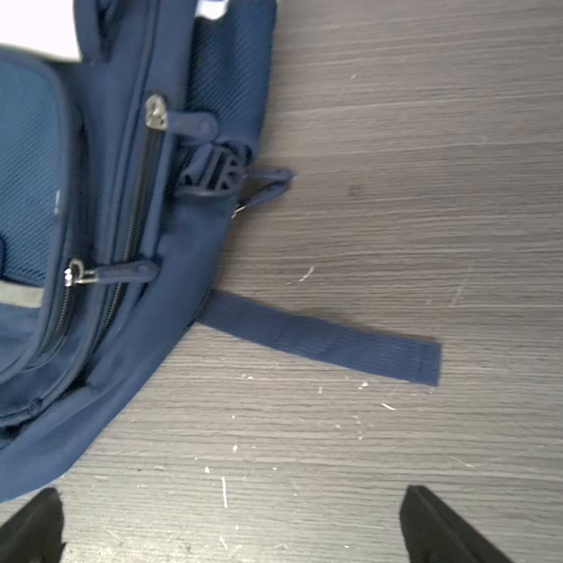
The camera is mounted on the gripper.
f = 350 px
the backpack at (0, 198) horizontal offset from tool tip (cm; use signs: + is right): -11.4
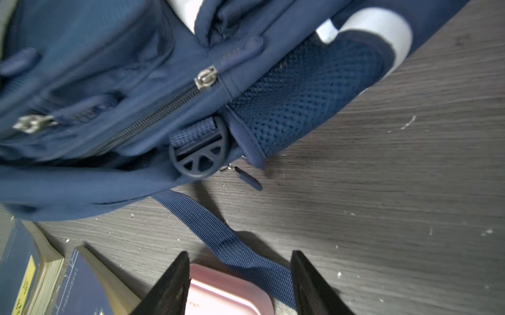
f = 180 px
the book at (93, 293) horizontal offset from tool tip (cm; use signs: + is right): -16.2
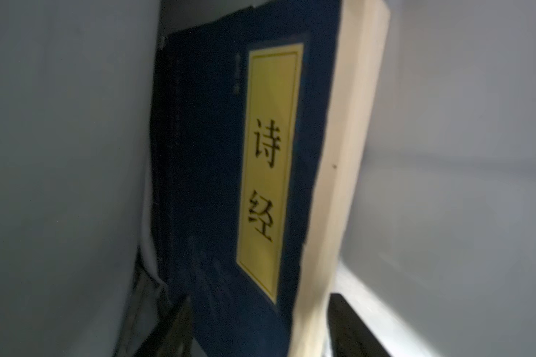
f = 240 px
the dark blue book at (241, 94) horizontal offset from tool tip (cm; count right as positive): -1.4
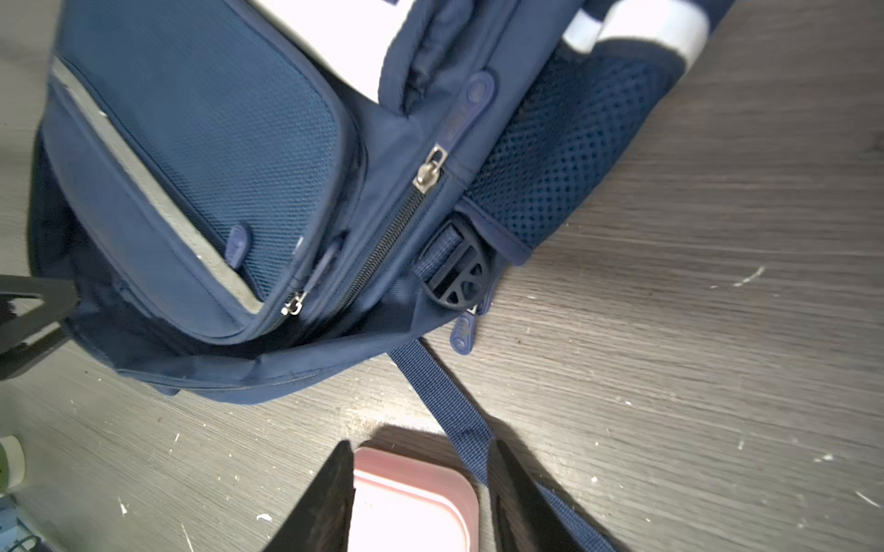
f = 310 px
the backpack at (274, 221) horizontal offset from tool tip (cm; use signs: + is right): -7.4
